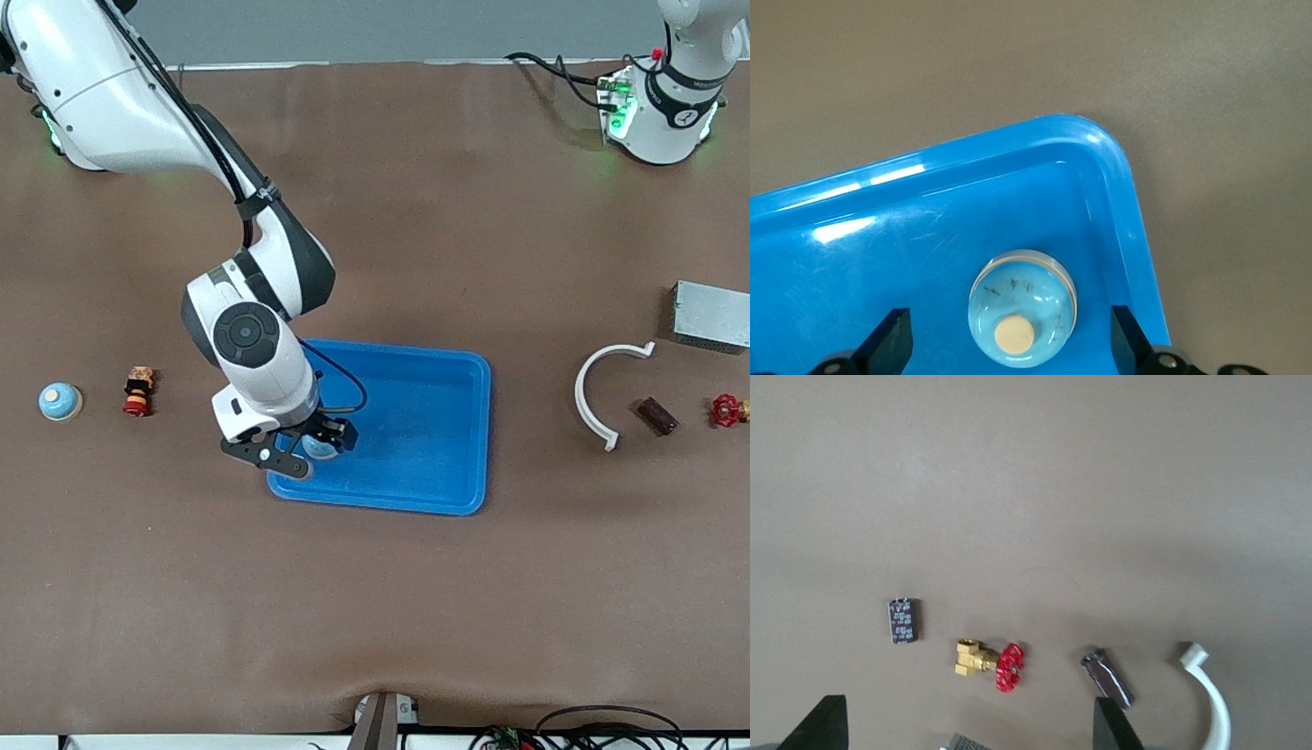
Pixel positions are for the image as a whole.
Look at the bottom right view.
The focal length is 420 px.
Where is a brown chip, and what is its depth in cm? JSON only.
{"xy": [1107, 674], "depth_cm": 43.1}
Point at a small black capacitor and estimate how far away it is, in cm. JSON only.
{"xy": [903, 620], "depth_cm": 46.1}
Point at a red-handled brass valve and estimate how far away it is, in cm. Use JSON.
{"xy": [991, 661], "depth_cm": 44.8}
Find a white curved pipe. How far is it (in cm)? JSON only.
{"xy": [1222, 723], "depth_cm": 41.7}
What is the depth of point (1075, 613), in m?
0.452
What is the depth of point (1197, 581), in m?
0.428
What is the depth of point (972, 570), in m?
0.466
